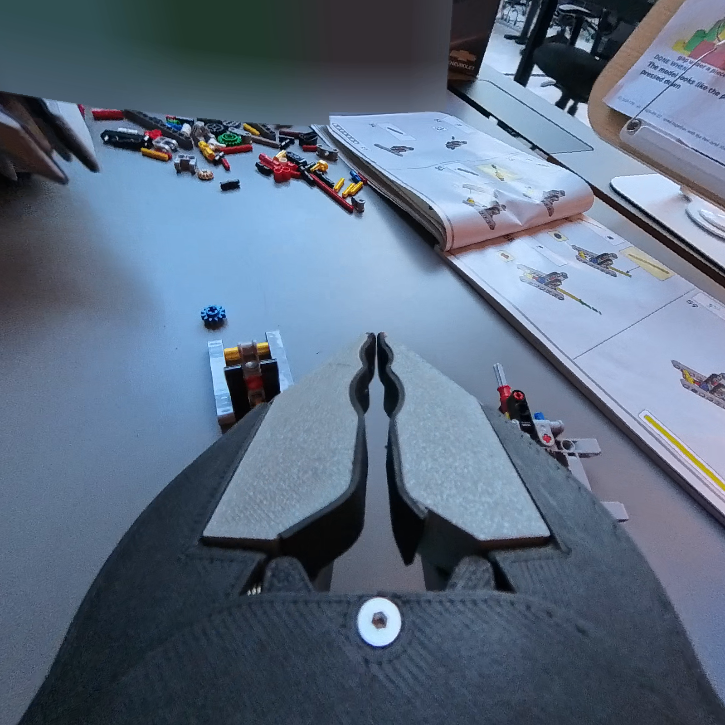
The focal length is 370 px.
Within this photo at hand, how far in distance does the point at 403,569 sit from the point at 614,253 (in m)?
0.334

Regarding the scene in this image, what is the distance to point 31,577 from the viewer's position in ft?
0.461

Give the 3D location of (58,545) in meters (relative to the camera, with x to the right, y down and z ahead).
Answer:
(-0.119, 0.072, 0.148)

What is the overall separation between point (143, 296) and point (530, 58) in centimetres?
265.8

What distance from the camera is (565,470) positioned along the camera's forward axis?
0.248ft

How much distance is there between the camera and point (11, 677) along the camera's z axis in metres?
0.123

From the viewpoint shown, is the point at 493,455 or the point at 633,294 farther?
the point at 633,294

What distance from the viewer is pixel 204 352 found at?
0.213 metres

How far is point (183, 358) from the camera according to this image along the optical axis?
21.0 centimetres

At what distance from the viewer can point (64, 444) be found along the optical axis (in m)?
0.173

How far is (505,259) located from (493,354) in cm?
10.6

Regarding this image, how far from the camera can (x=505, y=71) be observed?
3174mm

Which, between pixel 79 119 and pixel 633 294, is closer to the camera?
pixel 79 119

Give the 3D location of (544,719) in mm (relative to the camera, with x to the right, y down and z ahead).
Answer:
(21, 41, 40)

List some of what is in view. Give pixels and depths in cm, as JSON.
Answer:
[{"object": "open booklet", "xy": [625, 326], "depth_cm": 26.7}]

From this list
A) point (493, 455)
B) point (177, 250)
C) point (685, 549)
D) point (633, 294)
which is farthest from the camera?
point (633, 294)

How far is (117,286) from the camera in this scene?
0.237 m

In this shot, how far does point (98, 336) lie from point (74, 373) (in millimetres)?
26
